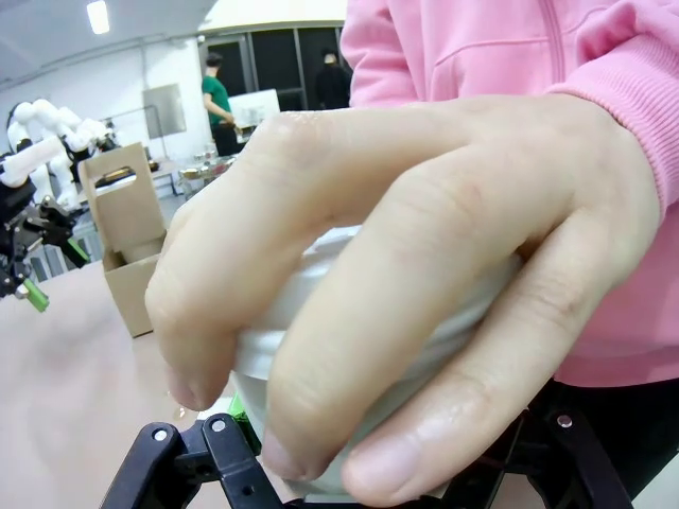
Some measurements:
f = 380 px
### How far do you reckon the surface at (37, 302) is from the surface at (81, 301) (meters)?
0.247 meters

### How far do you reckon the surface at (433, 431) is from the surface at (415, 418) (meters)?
0.004 meters

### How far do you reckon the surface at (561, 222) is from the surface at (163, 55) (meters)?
6.600 meters

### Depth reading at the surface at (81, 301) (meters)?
0.545 meters

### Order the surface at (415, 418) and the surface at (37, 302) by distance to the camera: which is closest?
the surface at (415, 418)

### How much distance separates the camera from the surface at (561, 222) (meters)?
0.074 meters

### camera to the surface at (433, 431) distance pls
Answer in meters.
0.063 meters

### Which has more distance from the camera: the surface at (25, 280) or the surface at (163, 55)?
the surface at (163, 55)

